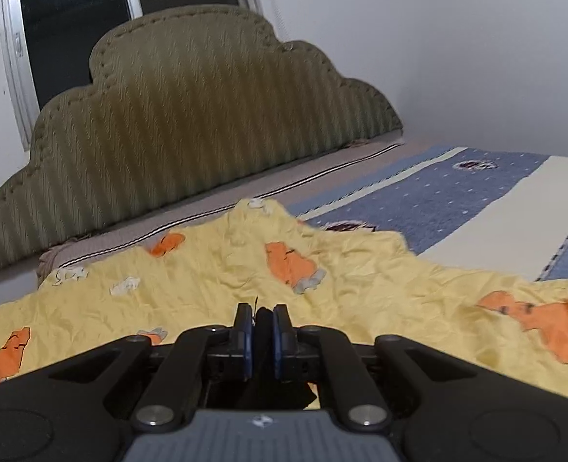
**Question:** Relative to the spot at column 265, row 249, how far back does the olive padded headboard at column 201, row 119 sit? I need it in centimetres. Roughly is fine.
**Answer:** 71 cm

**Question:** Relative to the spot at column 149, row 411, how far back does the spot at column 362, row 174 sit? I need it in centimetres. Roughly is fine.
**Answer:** 112 cm

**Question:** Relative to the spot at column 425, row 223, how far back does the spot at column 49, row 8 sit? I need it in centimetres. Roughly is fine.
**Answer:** 33 cm

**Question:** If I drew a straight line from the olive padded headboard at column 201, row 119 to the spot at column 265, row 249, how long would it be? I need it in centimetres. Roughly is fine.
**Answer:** 90 cm

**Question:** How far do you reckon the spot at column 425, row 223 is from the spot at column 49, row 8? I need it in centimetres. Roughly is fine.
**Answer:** 155 cm

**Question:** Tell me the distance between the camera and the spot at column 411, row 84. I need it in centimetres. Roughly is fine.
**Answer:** 176 cm

